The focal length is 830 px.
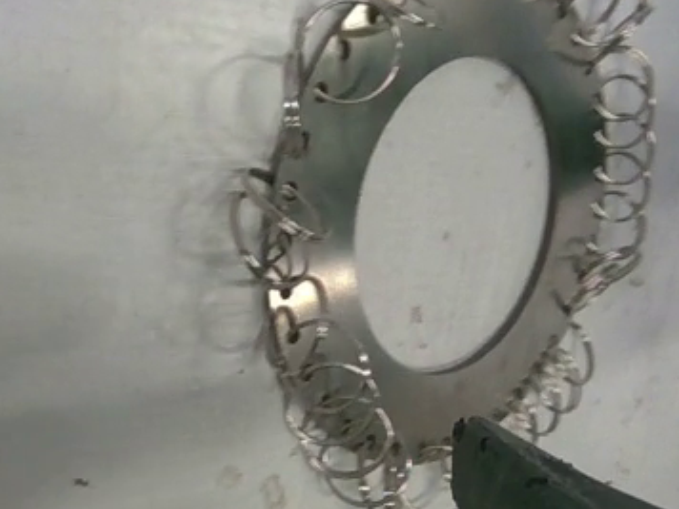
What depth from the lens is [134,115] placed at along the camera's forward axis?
15.9 cm

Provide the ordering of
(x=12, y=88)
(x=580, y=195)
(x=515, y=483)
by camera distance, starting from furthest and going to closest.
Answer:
1. (x=580, y=195)
2. (x=12, y=88)
3. (x=515, y=483)

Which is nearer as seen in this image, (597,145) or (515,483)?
(515,483)

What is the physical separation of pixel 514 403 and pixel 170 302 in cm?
14.1

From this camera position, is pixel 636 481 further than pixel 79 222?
Yes

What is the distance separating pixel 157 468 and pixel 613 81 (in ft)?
0.628

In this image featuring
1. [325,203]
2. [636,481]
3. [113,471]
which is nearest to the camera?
[113,471]

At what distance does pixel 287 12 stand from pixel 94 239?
0.214 ft

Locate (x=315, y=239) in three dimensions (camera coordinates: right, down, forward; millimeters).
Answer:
(-6, -3, 197)

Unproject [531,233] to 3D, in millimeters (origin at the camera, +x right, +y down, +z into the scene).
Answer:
(58, -6, 265)

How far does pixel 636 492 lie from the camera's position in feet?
1.163

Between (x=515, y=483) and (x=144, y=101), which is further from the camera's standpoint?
(x=144, y=101)

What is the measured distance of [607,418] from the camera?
32.3 cm

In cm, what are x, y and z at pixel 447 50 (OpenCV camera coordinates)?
(2.6, -5.1, 21.9)

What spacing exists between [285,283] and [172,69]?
0.056 m

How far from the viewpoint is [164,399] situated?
0.575ft

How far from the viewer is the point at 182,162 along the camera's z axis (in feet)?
0.554

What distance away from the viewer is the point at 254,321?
0.190 meters

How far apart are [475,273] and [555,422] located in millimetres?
78

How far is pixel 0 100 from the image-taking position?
0.140 meters

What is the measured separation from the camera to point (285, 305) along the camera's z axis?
19.4cm

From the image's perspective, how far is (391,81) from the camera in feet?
0.678

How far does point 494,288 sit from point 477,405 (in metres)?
0.036
